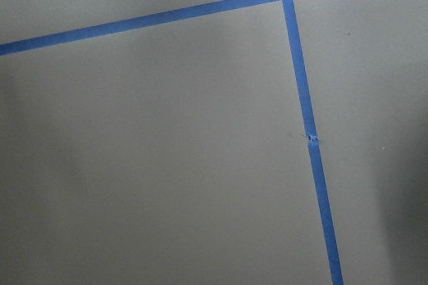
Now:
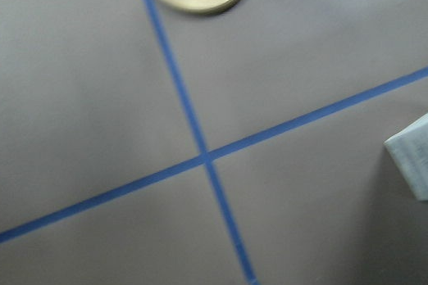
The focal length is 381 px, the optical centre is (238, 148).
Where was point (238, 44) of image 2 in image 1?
out of view
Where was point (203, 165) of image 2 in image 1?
[282, 2]
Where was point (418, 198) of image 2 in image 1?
out of view
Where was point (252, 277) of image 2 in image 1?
[314, 133]
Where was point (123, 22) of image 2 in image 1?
out of view
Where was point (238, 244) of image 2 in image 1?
[304, 95]
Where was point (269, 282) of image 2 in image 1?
[330, 141]
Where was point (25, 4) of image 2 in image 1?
out of view
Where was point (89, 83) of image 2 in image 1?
out of view
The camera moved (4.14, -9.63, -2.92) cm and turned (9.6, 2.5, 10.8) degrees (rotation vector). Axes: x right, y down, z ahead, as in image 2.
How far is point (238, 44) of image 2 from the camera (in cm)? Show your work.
Match in image 1: out of view, so can't triangulate
Estimated depth ≈ 41.5 cm
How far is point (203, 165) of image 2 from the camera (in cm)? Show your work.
Match in image 1: (282, 2)
Lens distortion: small
Without the rotation = (282, 2) rotated by (-9.6, -2.5, -10.8) degrees = (243, 68)
Disparity in y = 68 - 165 = -97 px
Pixels from centre = 68 - 148 = -80 px
Depth = (focal length × move down - pixels from centre × move ahead) / disparity = (381 × (-9.63) - (-80) × (-2.92)) / (-97) = (-3669.03 - 233.6) / (-97) = -3902.63 / (-97) = 40.2 cm
